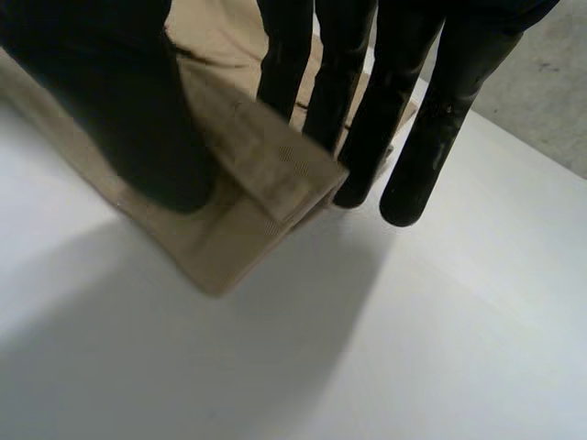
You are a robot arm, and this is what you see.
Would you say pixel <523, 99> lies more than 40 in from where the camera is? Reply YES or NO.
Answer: NO.
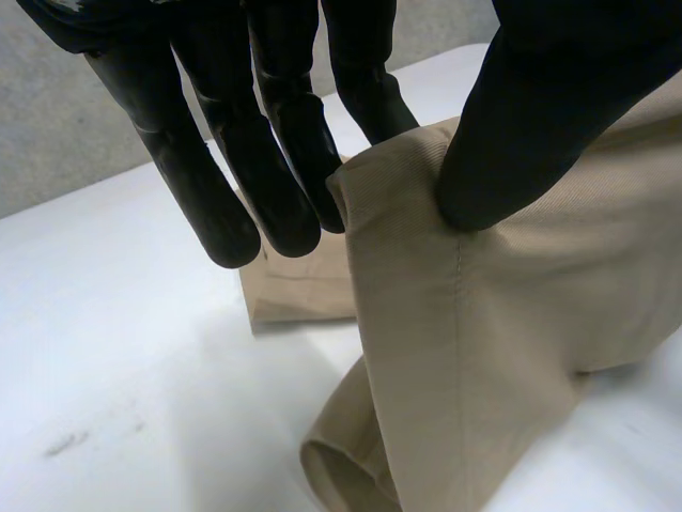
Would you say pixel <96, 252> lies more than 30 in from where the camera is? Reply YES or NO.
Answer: NO.
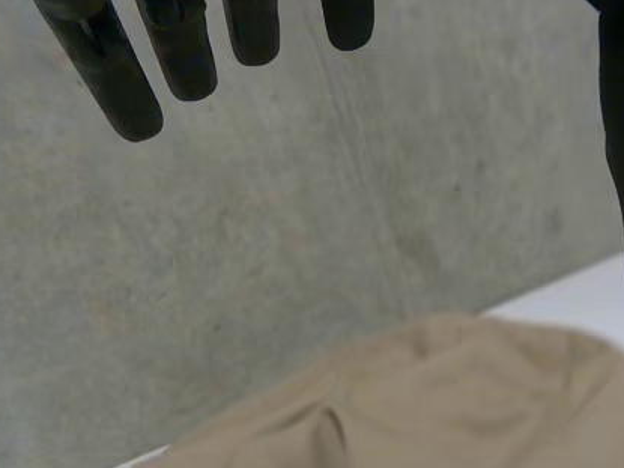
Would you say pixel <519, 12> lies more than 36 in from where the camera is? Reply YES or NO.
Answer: NO.
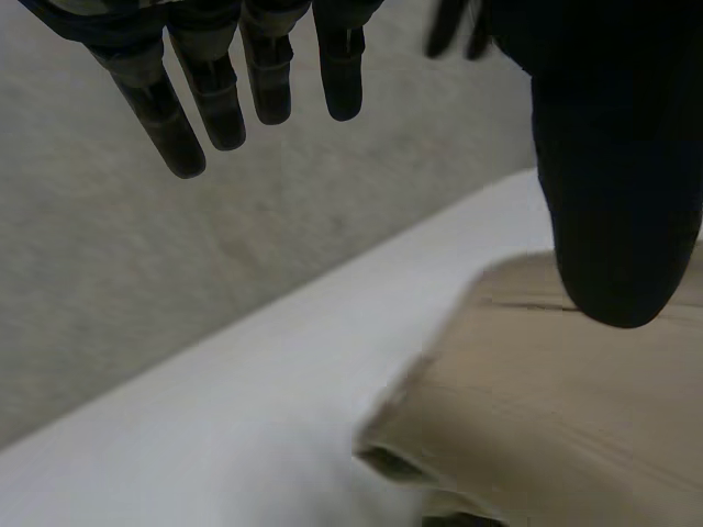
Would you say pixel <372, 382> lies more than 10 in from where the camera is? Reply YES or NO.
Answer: YES.
